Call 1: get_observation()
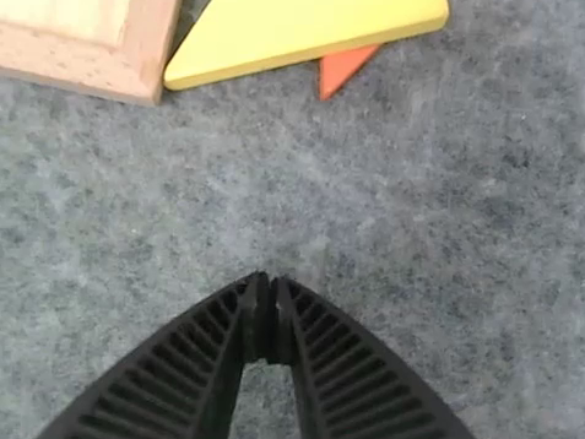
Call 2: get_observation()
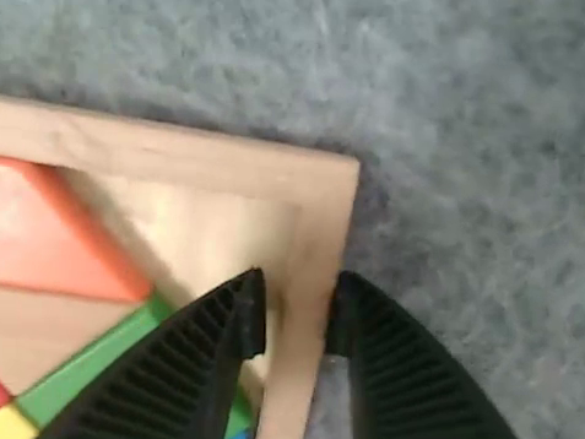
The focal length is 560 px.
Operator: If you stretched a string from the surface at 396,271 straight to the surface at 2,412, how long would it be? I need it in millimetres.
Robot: 101 millimetres
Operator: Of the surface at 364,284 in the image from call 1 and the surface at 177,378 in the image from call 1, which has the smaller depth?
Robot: the surface at 177,378 in the image from call 1
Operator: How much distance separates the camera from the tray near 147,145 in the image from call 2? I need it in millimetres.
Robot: 112 millimetres
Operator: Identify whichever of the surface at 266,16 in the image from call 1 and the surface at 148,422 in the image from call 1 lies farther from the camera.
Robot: the surface at 266,16 in the image from call 1
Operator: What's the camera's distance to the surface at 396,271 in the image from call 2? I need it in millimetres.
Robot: 131 millimetres
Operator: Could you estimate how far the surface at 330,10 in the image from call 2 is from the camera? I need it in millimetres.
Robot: 119 millimetres
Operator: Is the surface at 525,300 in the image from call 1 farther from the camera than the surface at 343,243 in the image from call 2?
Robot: yes
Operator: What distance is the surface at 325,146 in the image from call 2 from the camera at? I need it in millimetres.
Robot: 128 millimetres
